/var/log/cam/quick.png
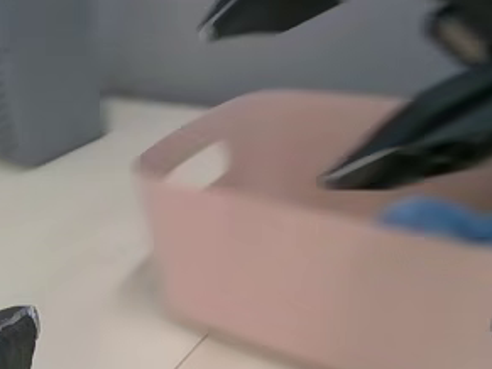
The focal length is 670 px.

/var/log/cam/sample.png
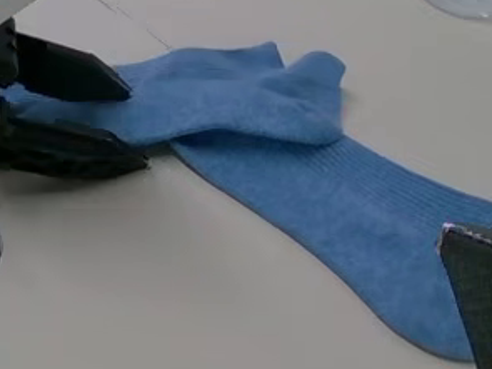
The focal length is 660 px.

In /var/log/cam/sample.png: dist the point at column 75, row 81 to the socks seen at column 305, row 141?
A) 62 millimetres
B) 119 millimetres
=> B
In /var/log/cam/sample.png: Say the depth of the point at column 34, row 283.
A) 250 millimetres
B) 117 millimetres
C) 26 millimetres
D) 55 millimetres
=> A
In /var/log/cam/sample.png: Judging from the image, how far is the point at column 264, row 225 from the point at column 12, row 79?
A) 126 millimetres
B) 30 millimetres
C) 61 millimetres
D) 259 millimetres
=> A
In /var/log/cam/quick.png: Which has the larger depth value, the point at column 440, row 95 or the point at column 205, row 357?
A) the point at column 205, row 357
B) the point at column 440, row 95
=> A
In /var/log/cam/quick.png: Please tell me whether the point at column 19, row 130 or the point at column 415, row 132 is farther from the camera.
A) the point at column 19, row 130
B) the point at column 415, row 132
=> A
